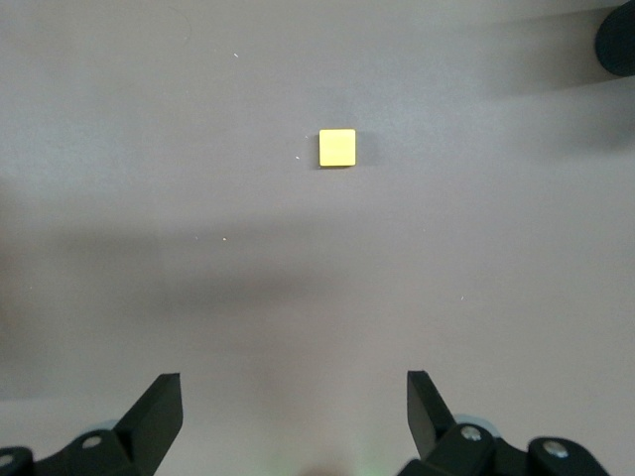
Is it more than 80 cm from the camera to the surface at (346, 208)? no
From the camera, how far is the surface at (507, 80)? approximately 55.0 cm
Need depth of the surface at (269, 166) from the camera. approximately 58.9 cm
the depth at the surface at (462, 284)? approximately 61.1 cm
